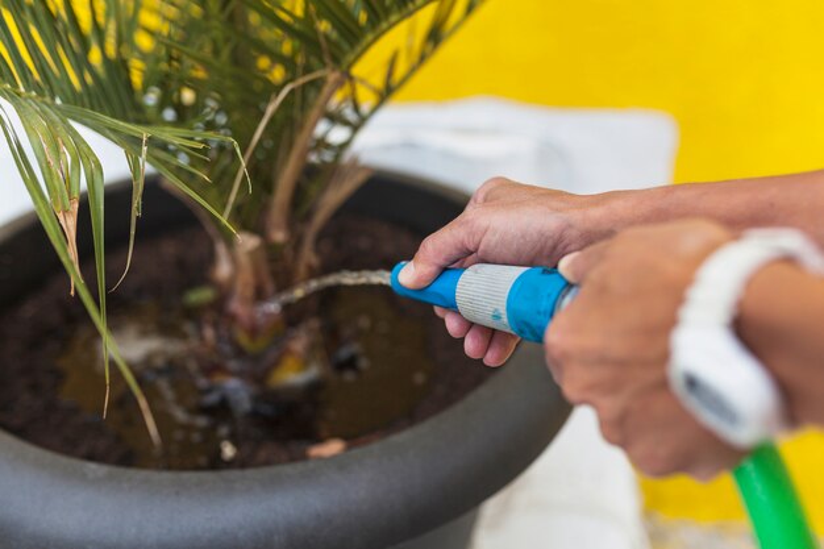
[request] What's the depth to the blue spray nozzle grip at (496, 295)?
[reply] 75.3 centimeters.
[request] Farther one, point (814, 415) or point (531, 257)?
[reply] Point (531, 257).
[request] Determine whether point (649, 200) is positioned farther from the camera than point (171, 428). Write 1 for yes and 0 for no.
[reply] 0
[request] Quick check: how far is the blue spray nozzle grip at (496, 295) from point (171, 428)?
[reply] 47.6 centimeters.
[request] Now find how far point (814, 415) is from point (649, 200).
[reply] 28.3 centimeters.
